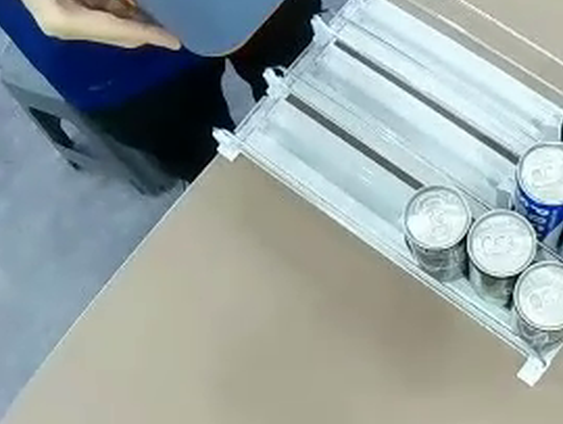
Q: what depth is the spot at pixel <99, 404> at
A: 70.7 centimetres
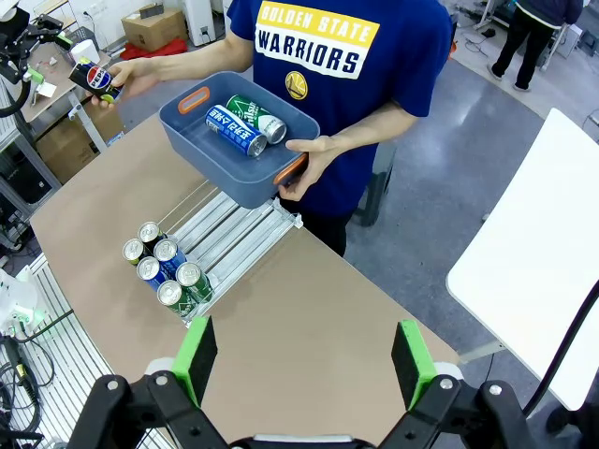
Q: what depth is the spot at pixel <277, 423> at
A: 63.9 centimetres
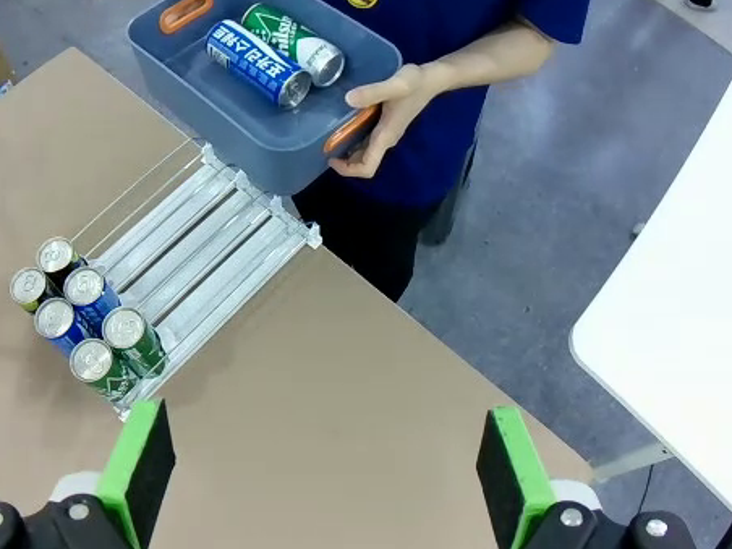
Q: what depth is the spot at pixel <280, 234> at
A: 84.8 centimetres
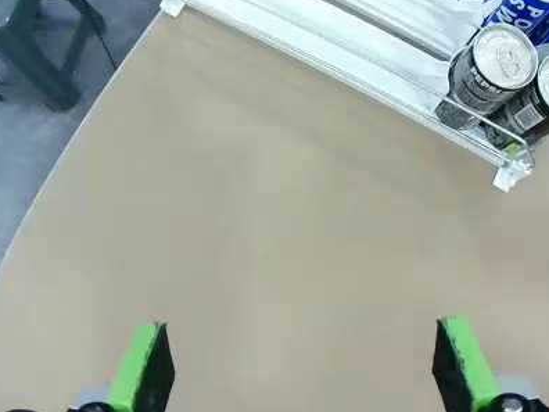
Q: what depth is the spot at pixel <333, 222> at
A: 43.2 centimetres
